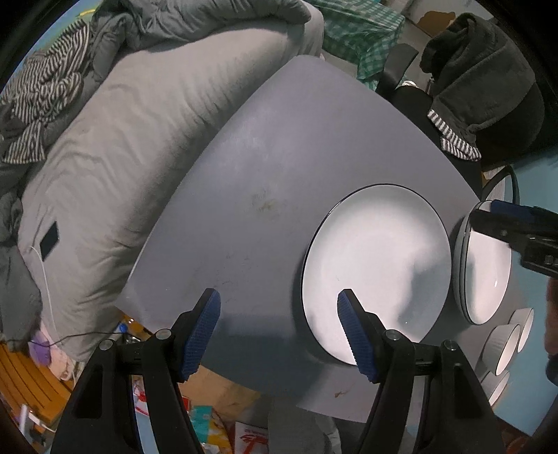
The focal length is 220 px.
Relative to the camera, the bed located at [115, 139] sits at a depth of 40.2 cm.
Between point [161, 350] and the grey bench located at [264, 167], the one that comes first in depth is point [161, 350].
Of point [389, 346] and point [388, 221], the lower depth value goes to point [389, 346].
